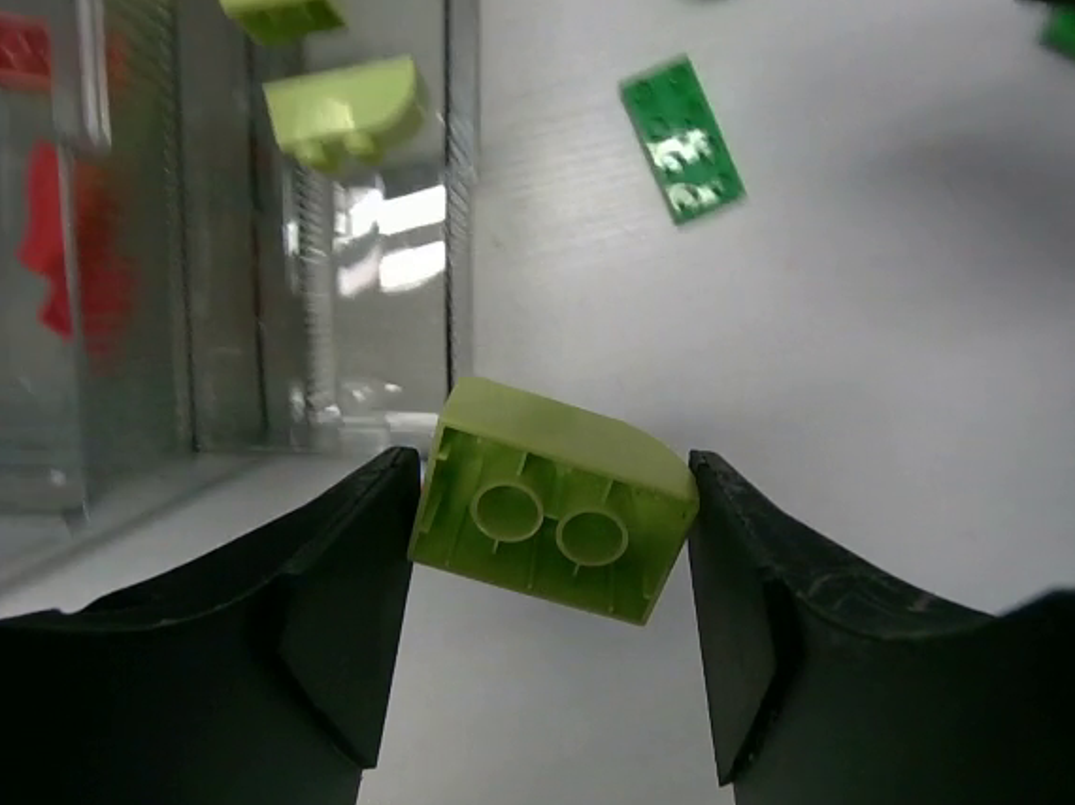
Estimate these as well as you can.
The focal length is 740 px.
Query: Estimate the physical length of the small green brick at (676, 127) from the picture. (in mm) A rough figure will do.
Result: 63
Query: Find the depth of the small green brick at (676, 127). (in mm) A rough figure will do.
Result: 313
Query: Find the true width of the small green brick at (676, 127). (in mm) A rough figure will do.
Result: 32
